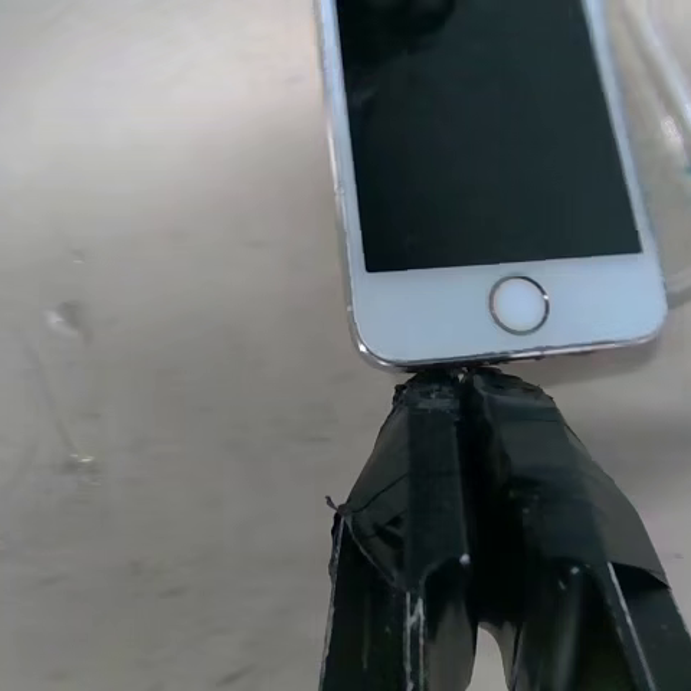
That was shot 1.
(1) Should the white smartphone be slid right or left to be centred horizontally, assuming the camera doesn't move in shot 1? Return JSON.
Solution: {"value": "left"}
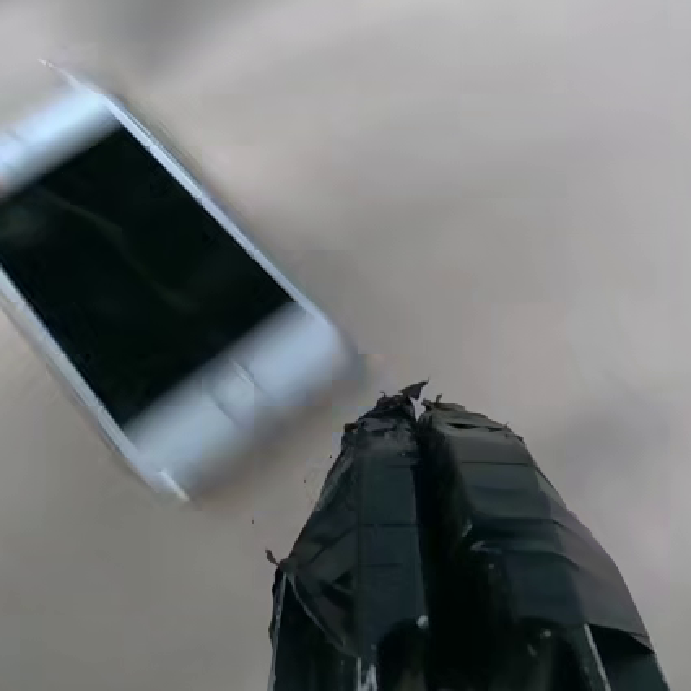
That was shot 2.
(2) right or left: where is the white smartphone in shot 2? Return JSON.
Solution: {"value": "left"}
